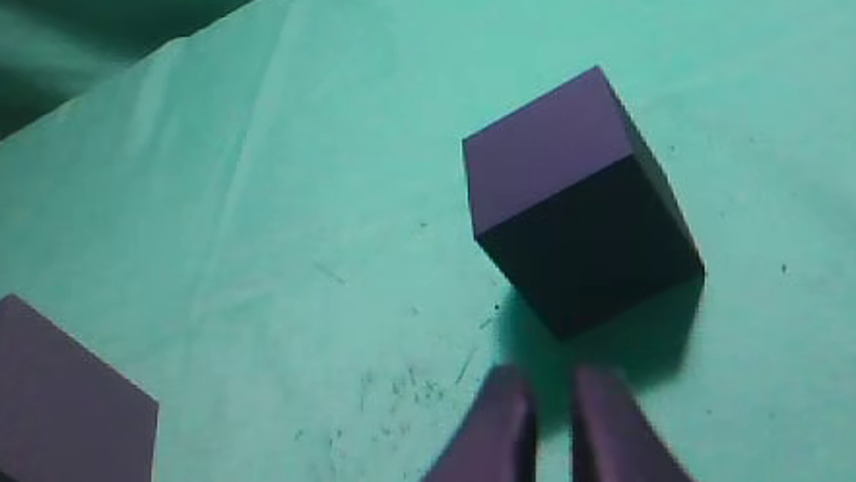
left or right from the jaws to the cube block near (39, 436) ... left
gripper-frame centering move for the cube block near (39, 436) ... left by 16.4 centimeters; down by 14.2 centimeters
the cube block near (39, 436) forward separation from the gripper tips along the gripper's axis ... 15.6 centimeters
